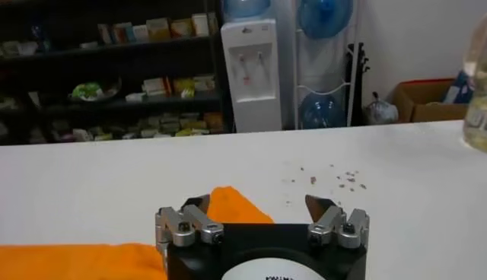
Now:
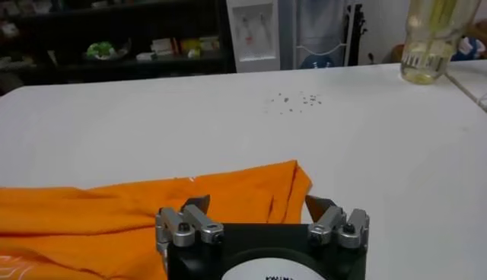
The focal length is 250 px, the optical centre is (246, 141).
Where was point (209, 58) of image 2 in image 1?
[204, 99]
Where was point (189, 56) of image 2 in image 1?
[183, 97]
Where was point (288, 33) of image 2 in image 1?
[287, 72]
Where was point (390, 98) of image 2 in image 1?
[470, 181]
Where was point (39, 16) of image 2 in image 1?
[23, 57]
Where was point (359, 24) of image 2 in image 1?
[361, 62]
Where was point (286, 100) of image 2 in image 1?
[314, 180]
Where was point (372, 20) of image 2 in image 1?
[373, 58]
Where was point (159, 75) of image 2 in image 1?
[150, 116]
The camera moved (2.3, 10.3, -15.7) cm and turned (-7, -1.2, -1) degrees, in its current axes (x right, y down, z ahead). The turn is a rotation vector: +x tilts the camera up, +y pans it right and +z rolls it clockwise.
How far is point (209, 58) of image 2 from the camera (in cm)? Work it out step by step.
Match in image 1: (204, 99)
Lens distortion: small
With the camera's turn undone = (204, 99) rotated by (7, 1.2, 1) degrees = (209, 66)
Parallax in y = 66 - 58 = 8 px, too small to triangulate
Depth by eye: about 174.5 cm
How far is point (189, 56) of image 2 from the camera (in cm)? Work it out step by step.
Match in image 1: (183, 97)
Lens distortion: small
With the camera's turn undone = (183, 97) rotated by (7, 1.2, 1) degrees = (188, 64)
Parallax in y = 64 - 56 = 8 px, too small to triangulate
Depth by eye: about 179.4 cm
